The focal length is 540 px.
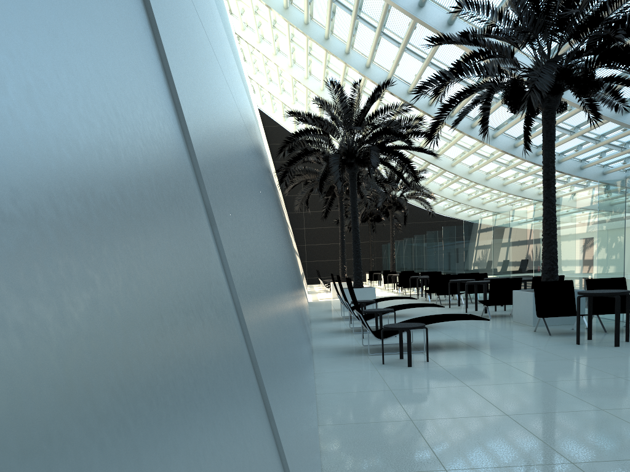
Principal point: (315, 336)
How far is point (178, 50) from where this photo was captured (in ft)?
7.18

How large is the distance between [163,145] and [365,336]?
8723 millimetres

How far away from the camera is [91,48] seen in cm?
103

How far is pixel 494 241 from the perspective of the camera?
51.2 ft

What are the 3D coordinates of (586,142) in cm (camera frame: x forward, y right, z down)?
(1981, 1001, -713)

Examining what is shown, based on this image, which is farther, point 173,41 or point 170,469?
point 173,41

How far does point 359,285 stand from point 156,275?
15.3 meters

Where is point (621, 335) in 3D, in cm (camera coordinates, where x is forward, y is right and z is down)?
(854, 487, 0)

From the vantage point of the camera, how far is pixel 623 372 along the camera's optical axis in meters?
5.96

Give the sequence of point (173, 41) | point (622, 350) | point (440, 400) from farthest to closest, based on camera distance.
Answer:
point (622, 350)
point (440, 400)
point (173, 41)

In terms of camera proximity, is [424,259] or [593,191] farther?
[424,259]

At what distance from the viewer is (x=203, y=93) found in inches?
106

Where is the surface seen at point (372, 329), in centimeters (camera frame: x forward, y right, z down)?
(1112, 119, -14)

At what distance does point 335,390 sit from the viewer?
229 inches

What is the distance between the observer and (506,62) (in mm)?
11148

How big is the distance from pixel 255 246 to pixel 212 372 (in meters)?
2.11

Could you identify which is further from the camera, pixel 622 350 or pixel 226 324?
pixel 622 350

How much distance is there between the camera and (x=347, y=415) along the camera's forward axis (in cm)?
485

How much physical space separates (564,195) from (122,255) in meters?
29.9

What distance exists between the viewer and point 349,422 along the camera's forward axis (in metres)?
4.62

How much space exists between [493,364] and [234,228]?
518cm

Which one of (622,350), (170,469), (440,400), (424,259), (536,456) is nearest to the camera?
(170,469)

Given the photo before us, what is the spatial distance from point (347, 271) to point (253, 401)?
3940 cm
